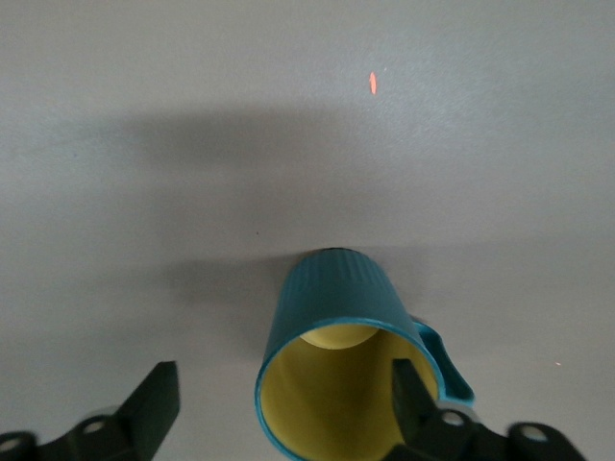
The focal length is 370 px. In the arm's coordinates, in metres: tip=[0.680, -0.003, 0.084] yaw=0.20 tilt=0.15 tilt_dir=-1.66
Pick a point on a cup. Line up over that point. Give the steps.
Cup: pixel (332, 317)
Where the gripper would land: (297, 290)
Gap right in the picture ≈ 0.020 m
Gap up in the picture ≈ 0.025 m (measured in the arm's xy plane; from this camera angle, the point appears below the landing spot)
Picture right, in the arm's axes = (cos(yaw), sin(yaw)) = (cos(0.20), sin(0.20)) = (0.980, 0.199)
Picture up, in the arm's axes = (-sin(yaw), cos(yaw)) = (-0.199, 0.980)
Move = gap right * picture right + gap up * picture up = 0.020 * (0.980, 0.199) + 0.025 * (-0.199, 0.980) = (0.015, 0.028) m
Goal = tip + move = (0.680, -0.003) + (0.015, 0.028) = (0.695, 0.025) m
Distance to move = sqrt(0.015^2 + 0.028^2) = 0.032 m
Lined up to begin with (within 0.02 m)? 0.032 >= 0.02, so no
